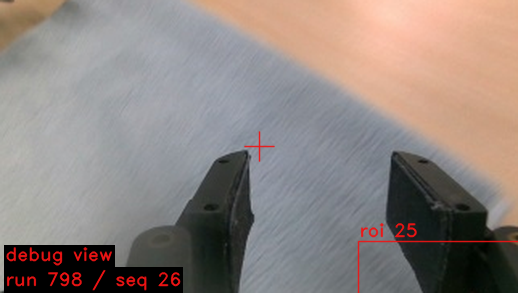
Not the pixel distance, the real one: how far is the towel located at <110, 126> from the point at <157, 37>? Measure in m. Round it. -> 0.08 meters
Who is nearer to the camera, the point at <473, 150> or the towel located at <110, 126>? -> the point at <473, 150>
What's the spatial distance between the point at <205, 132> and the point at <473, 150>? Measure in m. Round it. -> 0.14 meters
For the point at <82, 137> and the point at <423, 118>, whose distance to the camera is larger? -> the point at <82, 137>
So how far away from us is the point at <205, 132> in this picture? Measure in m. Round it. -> 0.20 meters
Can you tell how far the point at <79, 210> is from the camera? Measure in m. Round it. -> 0.21 meters
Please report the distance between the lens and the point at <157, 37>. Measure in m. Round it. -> 0.27 meters
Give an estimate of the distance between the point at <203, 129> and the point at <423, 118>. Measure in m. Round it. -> 0.12 meters
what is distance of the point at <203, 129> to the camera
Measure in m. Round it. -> 0.21 meters
